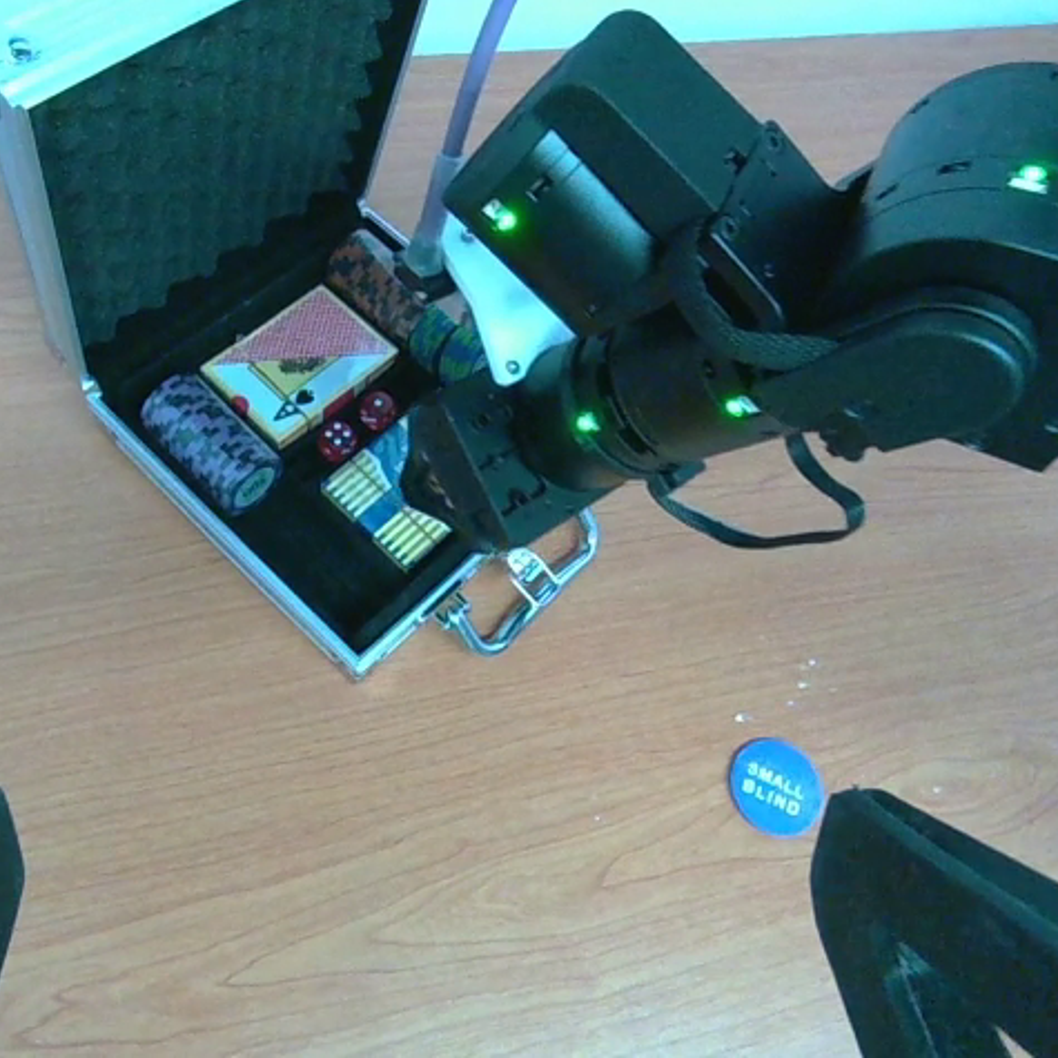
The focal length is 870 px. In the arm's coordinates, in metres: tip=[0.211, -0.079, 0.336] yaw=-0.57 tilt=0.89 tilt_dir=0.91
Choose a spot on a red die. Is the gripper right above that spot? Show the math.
Red die: at (337, 435)
Spot straight below the gripper: (335, 925)
Error right in the picture ≈ -0.009 m
Error up in the picture ≈ 0.241 m
Picture right, in the arm's axes = (cos(yaw), sin(yaw)) = (cos(-0.57), sin(-0.57)) = (0.842, -0.540)
Picture up, in the arm's axes = (-sin(yaw), cos(yaw)) = (0.540, 0.842)
Move = error right × picture right + error up × picture up = -0.009 × (0.842, -0.540) + 0.241 × (0.540, 0.842) = (0.123, 0.208) m
Goal = tip + move = (0.211, -0.079) + (0.123, 0.208) = (0.334, 0.129) m
Distance to move = √(0.123² + 0.208²) = 0.242 m
Lined up (within 0.02 m)? 0.242 ≥ 0.02, so no
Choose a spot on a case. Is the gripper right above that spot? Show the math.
Case: at (188, 139)
Spot straight below the gripper: (335, 925)
Error right in the picture ≈ -0.078 m
Error up in the picture ≈ 0.297 m
Picture right, in the arm's axes = (cos(yaw), sin(yaw)) = (cos(-0.57), sin(-0.57)) = (0.842, -0.540)
Picture up, in the arm's axes = (-sin(yaw), cos(yaw)) = (0.540, 0.842)
Move = error right × picture right + error up × picture up = -0.078 × (0.842, -0.540) + 0.297 × (0.540, 0.842) = (0.095, 0.292) m
Goal = tip + move = (0.211, -0.079) + (0.095, 0.292) = (0.306, 0.213) m
Distance to move = √(0.095² + 0.292²) = 0.307 m
Lined up (within 0.02 m)? 0.307 ≥ 0.02, so no
